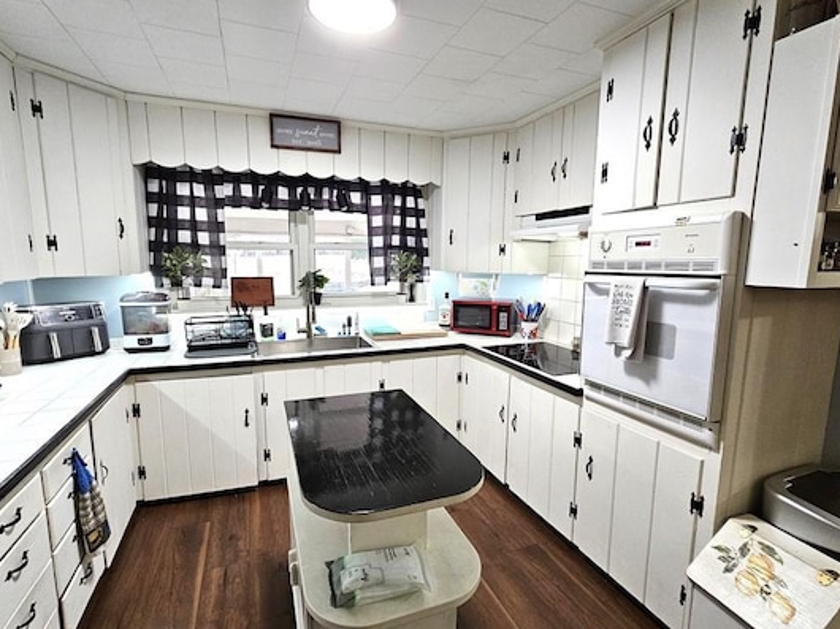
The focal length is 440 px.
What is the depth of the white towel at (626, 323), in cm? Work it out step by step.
Edges: (630, 277), (623, 359)
Physical size: about 32.5 cm
Size in the image = sqrt((630 - 623)^2 + (359 - 277)^2) = 82 px
Depth = focal length * physical size / size in the image = 440 * 32.5 / 82 = 174.4 cm
